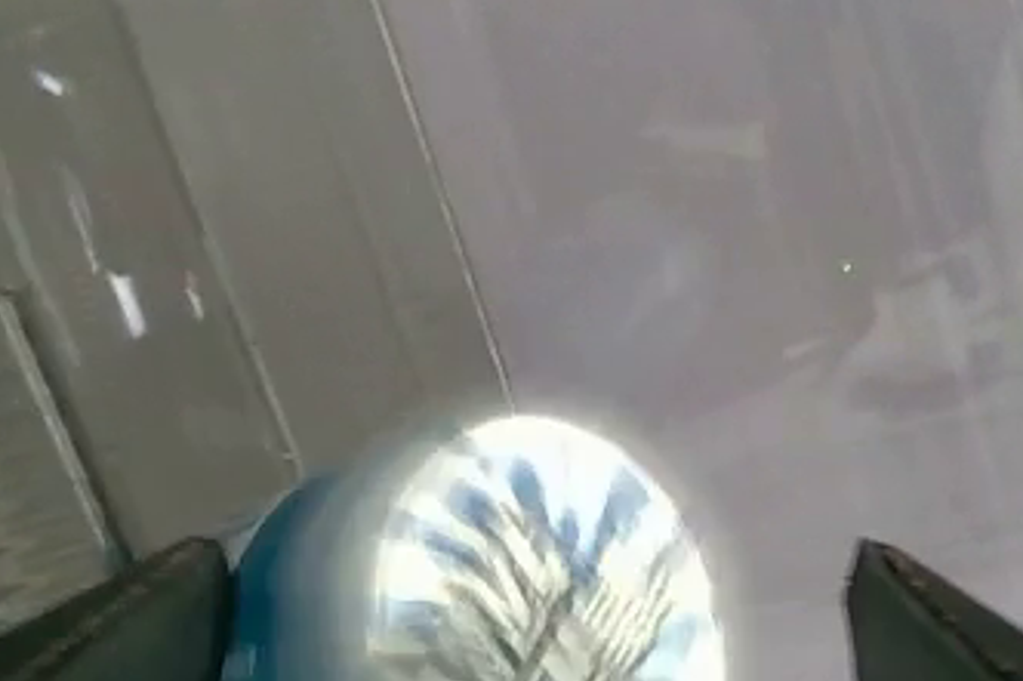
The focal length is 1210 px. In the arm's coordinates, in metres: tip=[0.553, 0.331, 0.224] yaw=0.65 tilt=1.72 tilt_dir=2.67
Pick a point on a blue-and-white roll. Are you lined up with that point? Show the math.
Blue-and-white roll: pixel (494, 648)
Where the gripper would land, going straight down: (378, 616)
Gap right in the picture ≈ 0.012 m
Gap up in the picture ≈ 0.004 m
Picture right, in the arm's axes = (cos(yaw), sin(yaw)) = (cos(0.65), sin(0.65)) = (0.796, 0.605)
Picture up, in the arm's axes = (-sin(yaw), cos(yaw)) = (-0.605, 0.796)
Move = gap right × picture right + gap up × picture up = 0.012 × (0.796, 0.605) + 0.004 × (-0.605, 0.796) = (0.007, 0.010) m
Goal = tip + move = (0.553, 0.331) + (0.007, 0.010) = (0.560, 0.341) m
Length of the move = √(0.007² + 0.010²) = 0.012 m
Lined up (within 0.02 m)? 0.012 < 0.02, so yes
